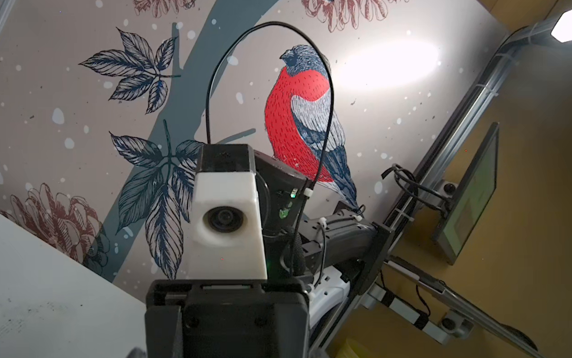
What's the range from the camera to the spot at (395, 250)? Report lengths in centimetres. Its depth is about 85.2 centimeters.
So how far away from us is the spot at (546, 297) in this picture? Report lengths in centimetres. Its depth is about 90.6 centimeters.
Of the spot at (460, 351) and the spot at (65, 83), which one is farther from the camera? The spot at (460, 351) is farther.
